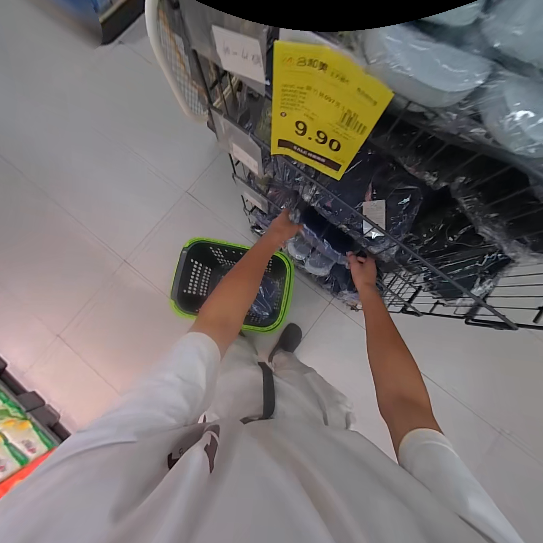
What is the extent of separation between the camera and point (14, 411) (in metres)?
1.281

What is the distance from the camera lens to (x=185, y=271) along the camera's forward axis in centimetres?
110.1

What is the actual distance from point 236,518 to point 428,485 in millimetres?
217

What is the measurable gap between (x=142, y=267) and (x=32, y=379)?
0.931 meters

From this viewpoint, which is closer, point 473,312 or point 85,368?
point 473,312

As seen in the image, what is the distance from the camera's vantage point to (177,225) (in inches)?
70.26

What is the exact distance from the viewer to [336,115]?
0.306 m

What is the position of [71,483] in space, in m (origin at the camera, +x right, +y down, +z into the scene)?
(-0.140, 0.148, 0.163)

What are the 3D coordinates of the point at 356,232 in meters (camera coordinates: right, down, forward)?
(0.209, -0.097, 0.576)

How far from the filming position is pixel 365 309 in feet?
1.775

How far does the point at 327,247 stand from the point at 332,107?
431 mm

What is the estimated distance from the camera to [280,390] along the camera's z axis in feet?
1.620

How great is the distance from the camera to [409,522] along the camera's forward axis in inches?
8.30

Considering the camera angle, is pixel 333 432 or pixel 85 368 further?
pixel 85 368

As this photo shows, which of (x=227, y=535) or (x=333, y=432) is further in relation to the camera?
(x=333, y=432)

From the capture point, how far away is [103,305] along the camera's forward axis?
5.233ft

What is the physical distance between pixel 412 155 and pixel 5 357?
228.7cm

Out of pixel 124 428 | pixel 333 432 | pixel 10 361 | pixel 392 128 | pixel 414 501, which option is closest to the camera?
pixel 124 428

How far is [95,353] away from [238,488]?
6.149 feet

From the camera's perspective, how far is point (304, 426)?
1.233 ft

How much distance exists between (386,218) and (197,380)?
0.526 m

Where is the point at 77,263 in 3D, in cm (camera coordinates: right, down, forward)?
(-131.7, -5.7, 158.4)

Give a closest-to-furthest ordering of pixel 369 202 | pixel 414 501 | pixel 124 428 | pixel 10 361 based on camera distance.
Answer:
pixel 124 428 < pixel 414 501 < pixel 369 202 < pixel 10 361
